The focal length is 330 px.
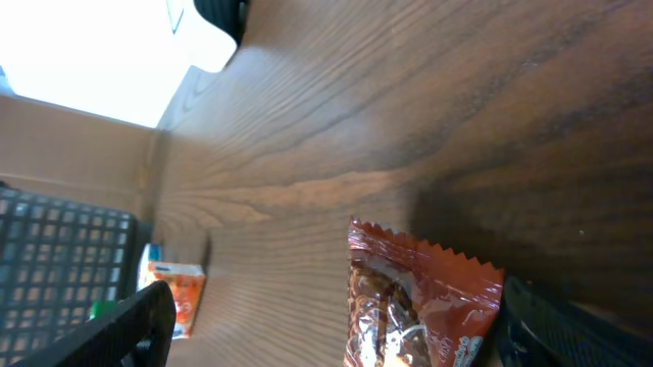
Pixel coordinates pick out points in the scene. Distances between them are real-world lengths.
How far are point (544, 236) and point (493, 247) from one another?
1.4 cm

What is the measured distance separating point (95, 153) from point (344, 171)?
1.049 m

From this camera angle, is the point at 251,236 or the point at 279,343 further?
the point at 251,236

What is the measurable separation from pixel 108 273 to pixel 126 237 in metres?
0.072

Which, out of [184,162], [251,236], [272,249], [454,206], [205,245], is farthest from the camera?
[184,162]

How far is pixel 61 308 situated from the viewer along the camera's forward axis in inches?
22.45

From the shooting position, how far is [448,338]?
90 mm

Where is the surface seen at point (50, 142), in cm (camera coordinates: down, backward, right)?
(-11.0, -90.1, -75.1)

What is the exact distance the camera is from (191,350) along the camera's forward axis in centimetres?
32.3

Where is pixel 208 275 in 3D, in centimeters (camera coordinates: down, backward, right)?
(9.0, -31.7, -11.0)

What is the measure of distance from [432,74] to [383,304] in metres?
0.088

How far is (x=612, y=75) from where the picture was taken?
8.2 cm

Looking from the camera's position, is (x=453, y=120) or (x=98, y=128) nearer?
(x=453, y=120)

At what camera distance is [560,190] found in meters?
0.086

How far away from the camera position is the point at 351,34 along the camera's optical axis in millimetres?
182

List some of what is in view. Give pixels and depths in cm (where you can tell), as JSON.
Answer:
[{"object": "red Top candy bar", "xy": [423, 305], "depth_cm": 9.5}, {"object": "small orange box", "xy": [176, 294]}]

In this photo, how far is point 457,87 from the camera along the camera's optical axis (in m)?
0.119

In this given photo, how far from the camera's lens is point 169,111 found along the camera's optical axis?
77.0 cm
